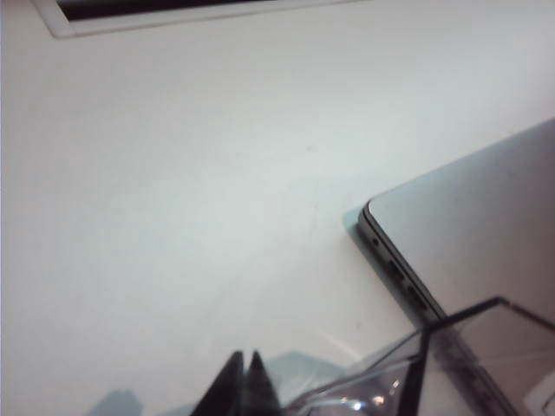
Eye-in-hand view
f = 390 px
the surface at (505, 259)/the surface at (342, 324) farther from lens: The surface at (505, 259).
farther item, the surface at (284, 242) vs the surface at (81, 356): The surface at (284, 242).
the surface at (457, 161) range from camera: 28.2 cm.
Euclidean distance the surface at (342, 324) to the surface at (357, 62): 23.7 cm.
